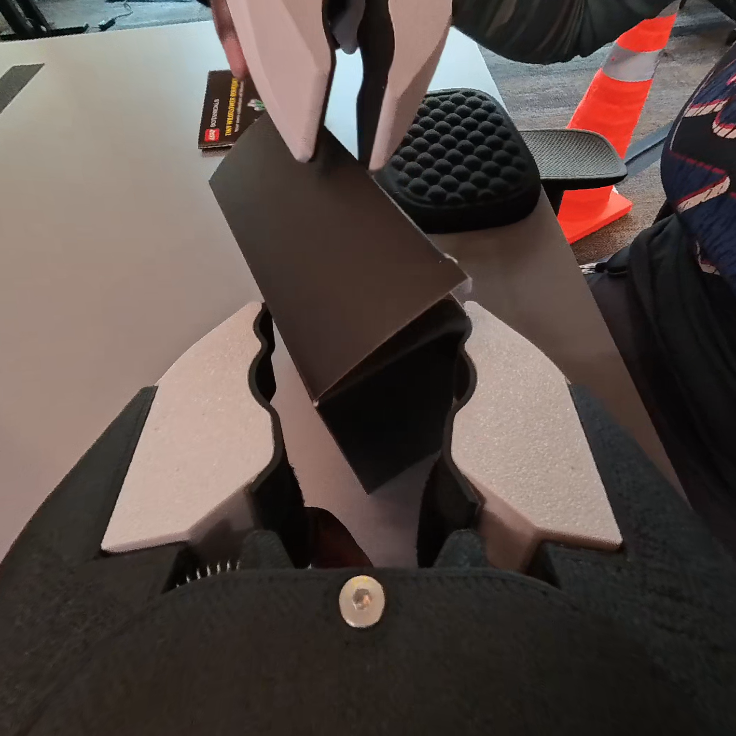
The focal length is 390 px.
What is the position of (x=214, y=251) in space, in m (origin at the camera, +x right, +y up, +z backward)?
(-0.118, 0.092, -0.291)

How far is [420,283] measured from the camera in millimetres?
86

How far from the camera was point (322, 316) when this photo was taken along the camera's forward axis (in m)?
0.094

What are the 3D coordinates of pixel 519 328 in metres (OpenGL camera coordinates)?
(0.094, 0.027, -0.239)

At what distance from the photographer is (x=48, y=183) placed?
0.352 meters

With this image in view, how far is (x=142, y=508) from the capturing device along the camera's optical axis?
2.63 inches

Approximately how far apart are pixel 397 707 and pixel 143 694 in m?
0.027

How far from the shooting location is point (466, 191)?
0.273 m

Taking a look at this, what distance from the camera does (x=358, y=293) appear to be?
0.298 feet

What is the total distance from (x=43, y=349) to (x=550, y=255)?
1.145ft

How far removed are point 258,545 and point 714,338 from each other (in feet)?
0.797

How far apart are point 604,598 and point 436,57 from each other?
137 mm

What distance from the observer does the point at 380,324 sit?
8.7cm

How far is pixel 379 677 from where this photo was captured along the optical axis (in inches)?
1.83

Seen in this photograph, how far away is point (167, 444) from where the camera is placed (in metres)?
0.077

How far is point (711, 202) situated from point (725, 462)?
128mm

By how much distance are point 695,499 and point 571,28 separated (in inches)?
13.58

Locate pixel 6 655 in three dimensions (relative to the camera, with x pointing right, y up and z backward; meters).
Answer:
(-0.045, -0.035, -0.052)
